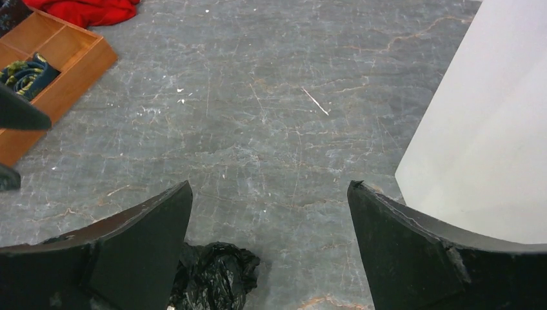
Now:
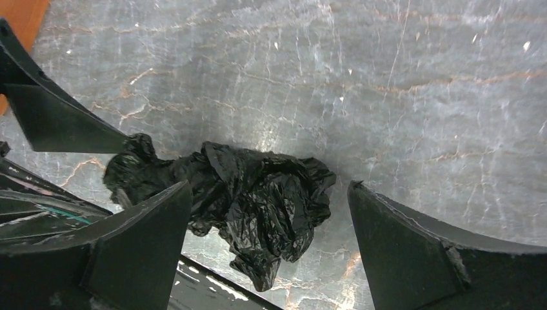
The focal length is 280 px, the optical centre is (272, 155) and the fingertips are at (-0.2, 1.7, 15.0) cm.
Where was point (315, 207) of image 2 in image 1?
[246, 279]
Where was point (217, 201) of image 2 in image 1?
[179, 281]
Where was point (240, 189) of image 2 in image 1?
[195, 272]
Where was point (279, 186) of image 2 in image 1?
[223, 262]
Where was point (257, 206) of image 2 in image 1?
[208, 280]
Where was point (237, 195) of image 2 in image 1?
[193, 276]
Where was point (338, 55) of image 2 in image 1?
[262, 184]
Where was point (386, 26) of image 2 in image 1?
[289, 170]
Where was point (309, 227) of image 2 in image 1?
[243, 291]
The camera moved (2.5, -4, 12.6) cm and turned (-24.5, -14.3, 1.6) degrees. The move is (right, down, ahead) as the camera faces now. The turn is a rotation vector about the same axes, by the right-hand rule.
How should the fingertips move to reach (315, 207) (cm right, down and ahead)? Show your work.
Match in image 1: (246, 279)
Lens distortion: small
Without the rotation = (246, 279) rotated by (24.5, 14.3, -1.6) degrees = (318, 152)
Disparity in y = 152 - 207 = -55 px
Pixels from centre = 152 - 155 = -3 px
Depth = (focal length * move down - pixels from centre * move ahead) / disparity = (280 * (-4) - (-3) * 12.6) / (-55) = (-1120 - (-37.8)) / (-55) = -1082.2 / (-55) = 19.7 cm
Right of the camera = (x - centre x) * depth / focal length = (315 - 272) * 19.7 / 280 = 3.0 cm
Down from the camera = (y - centre y) * depth / focal length = (207 - 155) * 19.7 / 280 = 3.7 cm
From the fingertips = (right, down, depth) - fingertips = (3.0, 3.7, 19.7) - (-0.2, 1.7, 15.0) = (3.2, 2.0, 4.7) cm
Between the fingers? no
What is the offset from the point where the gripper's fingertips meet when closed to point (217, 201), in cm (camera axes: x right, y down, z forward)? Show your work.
Match in image 1: (179, 281)
Lens distortion: small
Without the rotation = (179, 281) rotated by (24.5, 14.3, -1.6) degrees = (259, 152)
Disparity in y = 152 - 201 = -49 px
Pixels from centre = 152 - 155 = -3 px
Depth = (focal length * move down - pixels from centre * move ahead) / disparity = (280 * (-4) - (-3) * 12.6) / (-49) = (-1120 - (-37.8)) / (-49) = -1082.2 / (-49) = 22.1 cm
Right of the camera = (x - centre x) * depth / focal length = (217 - 272) * 22.1 / 280 = -4.3 cm
Down from the camera = (y - centre y) * depth / focal length = (201 - 155) * 22.1 / 280 = 3.6 cm
From the fingertips = (right, down, depth) - fingertips = (-4.3, 3.6, 22.1) - (-0.2, 1.7, 15.0) = (-4.1, 1.9, 7.1) cm
Between the fingers? no
